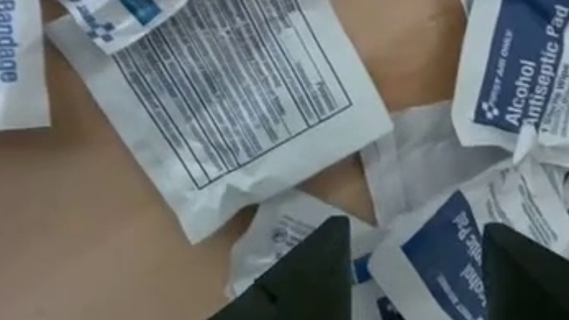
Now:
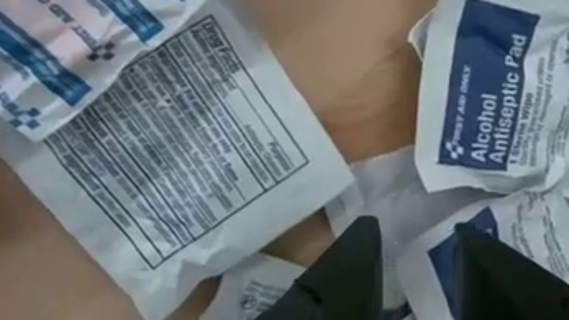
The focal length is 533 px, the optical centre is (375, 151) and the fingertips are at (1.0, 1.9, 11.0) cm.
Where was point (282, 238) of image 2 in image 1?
[318, 177]
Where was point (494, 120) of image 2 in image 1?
[530, 86]
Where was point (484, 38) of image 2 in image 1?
[528, 6]
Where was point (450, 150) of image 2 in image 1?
[485, 110]
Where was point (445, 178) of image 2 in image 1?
[479, 136]
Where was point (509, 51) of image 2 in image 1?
[550, 21]
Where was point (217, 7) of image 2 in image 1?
out of view
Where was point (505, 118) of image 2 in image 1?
[541, 86]
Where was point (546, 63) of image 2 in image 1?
out of view
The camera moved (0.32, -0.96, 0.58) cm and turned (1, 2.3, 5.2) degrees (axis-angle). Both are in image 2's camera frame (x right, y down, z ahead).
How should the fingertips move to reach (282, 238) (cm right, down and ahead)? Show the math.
In image 1: (318, 177)
Lens distortion: small
With the camera's turn undone = (318, 177) rotated by (-1, -2.3, -5.2) degrees = (299, 193)
Disparity in y = 193 - 238 = -45 px
Pixels from centre = 193 - 151 = 42 px
Depth = (focal length × move down - pixels from centre × move ahead) / disparity = (533 × (-0.96) - 42 × 0.58) / (-45) = (-511.68 - 24.36) / (-45) = -536.04 / (-45) = 11.9 cm
Right of the camera = (x - centre x) × depth / focal length = (282 - 375) × 11.9 / 533 = -2.1 cm
Down from the camera = (y - centre y) × depth / focal length = (238 - 151) × 11.9 / 533 = 1.9 cm
From the fingertips = (right, down, depth) - fingertips = (-2.1, 1.9, 11.9) - (1.0, 1.9, 11.0) = (-3.1, 0.0, 0.9) cm
Between the fingers? maybe
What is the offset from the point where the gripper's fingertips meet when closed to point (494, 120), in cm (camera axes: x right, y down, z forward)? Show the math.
In image 1: (530, 86)
Lens distortion: small
With the camera's turn undone = (530, 86) rotated by (-1, -2.3, -5.2) degrees = (501, 83)
Disparity in y = 83 - 120 = -37 px
Pixels from centre = 83 - 151 = -68 px
Depth = (focal length × move down - pixels from centre × move ahead) / disparity = (533 × (-0.96) - (-68) × 0.58) / (-37) = (-511.68 - (-39.44)) / (-37) = -472.24 / (-37) = 12.8 cm
Right of the camera = (x - centre x) × depth / focal length = (494 - 375) × 12.8 / 533 = 2.9 cm
Down from the camera = (y - centre y) × depth / focal length = (120 - 151) × 12.8 / 533 = -0.7 cm
From the fingertips = (right, down, depth) - fingertips = (2.9, -0.7, 12.8) - (1.0, 1.9, 11.0) = (1.9, -2.6, 1.8) cm
Between the fingers? no
